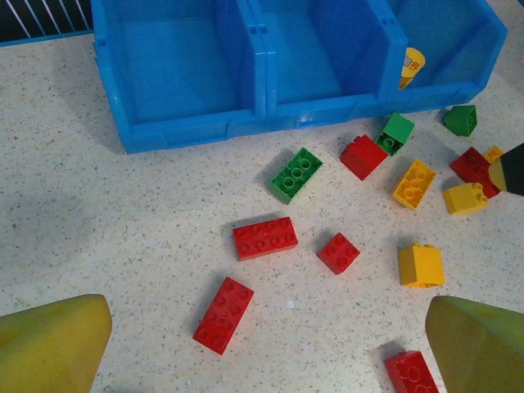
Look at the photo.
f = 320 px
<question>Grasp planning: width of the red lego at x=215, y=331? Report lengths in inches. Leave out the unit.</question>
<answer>1.2</answer>
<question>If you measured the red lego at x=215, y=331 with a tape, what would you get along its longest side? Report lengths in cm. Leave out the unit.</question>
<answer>6.2</answer>
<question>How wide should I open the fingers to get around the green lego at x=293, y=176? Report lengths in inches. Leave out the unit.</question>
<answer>1.2</answer>
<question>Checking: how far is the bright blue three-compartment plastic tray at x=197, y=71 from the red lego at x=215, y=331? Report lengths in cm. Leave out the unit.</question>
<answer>32.3</answer>
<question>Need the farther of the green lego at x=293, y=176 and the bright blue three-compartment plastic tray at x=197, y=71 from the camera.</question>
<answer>bright blue three-compartment plastic tray</answer>
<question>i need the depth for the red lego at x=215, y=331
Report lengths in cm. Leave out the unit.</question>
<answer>29.1</answer>
